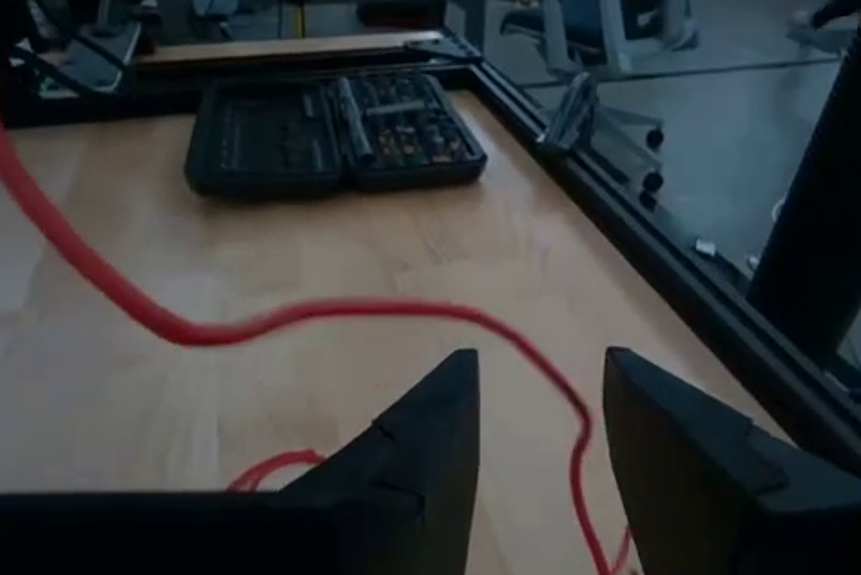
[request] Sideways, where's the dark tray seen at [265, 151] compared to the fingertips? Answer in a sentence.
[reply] Measured sideways from the fingers, the position of the dark tray seen at [265, 151] is 159 millimeters to the left.
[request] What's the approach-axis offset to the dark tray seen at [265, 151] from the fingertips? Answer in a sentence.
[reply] The approach depth from the fingertips to the dark tray seen at [265, 151] is about 302 millimeters.
